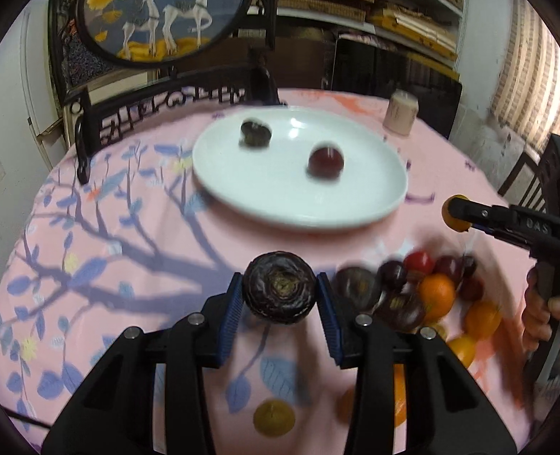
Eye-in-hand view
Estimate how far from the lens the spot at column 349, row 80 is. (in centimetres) 224.0 centimetres
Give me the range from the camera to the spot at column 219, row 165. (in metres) 0.246 metres
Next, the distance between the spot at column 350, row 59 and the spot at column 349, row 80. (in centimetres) 34.1 centimetres
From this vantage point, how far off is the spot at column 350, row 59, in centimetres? 215.7 centimetres
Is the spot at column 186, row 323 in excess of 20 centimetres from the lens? No
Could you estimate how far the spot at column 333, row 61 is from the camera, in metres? 0.860 metres
